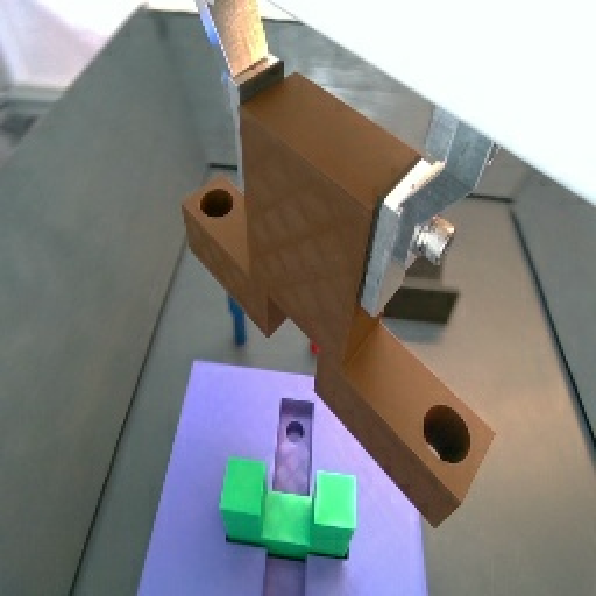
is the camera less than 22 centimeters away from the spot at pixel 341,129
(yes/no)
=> yes
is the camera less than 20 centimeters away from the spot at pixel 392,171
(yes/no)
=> yes
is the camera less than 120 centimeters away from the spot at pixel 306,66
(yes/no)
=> yes
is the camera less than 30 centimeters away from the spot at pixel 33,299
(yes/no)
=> no
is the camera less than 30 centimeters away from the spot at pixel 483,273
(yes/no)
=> no
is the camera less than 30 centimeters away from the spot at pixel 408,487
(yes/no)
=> yes
